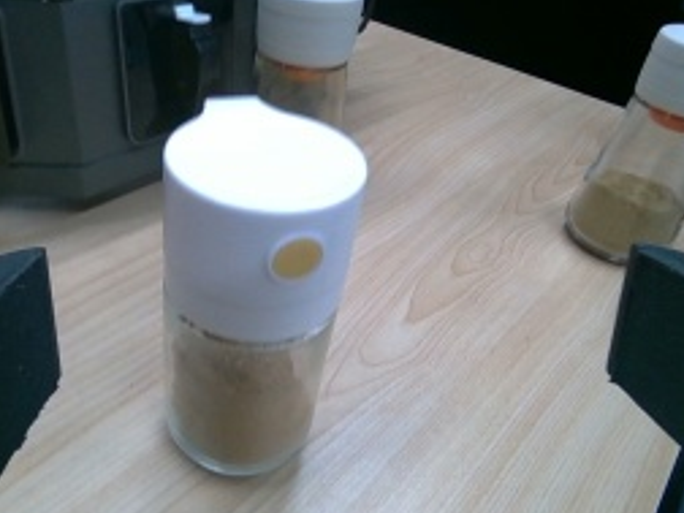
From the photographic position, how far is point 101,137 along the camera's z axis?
318mm

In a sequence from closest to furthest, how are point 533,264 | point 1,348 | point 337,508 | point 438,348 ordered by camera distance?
point 1,348
point 337,508
point 438,348
point 533,264

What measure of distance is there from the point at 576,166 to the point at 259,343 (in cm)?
39.3

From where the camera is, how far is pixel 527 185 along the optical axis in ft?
1.50

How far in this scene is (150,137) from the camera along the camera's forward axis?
13.58 inches

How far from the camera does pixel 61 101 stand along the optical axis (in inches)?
11.51

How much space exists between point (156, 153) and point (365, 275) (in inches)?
5.95

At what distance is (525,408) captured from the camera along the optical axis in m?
0.28

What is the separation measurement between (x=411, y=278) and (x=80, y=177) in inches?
7.71

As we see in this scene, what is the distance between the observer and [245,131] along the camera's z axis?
19.0 centimetres

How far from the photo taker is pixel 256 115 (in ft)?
0.66

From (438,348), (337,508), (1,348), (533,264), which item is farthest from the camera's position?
(533,264)

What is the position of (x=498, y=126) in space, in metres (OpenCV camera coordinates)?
(0.139, -0.118, 0.548)

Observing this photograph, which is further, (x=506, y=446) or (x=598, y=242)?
(x=598, y=242)

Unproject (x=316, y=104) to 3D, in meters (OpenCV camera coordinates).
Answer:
(-0.015, -0.088, 0.338)

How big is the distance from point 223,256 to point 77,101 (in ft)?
0.61

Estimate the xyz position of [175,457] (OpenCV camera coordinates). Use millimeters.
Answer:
(-64, 77, 222)

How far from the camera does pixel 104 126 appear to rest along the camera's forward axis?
31.6cm

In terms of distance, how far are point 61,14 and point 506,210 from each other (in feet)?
0.99

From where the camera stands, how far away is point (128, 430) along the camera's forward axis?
227 mm

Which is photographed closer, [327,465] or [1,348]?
[1,348]

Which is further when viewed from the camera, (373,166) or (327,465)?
(373,166)

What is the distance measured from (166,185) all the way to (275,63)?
0.584 ft
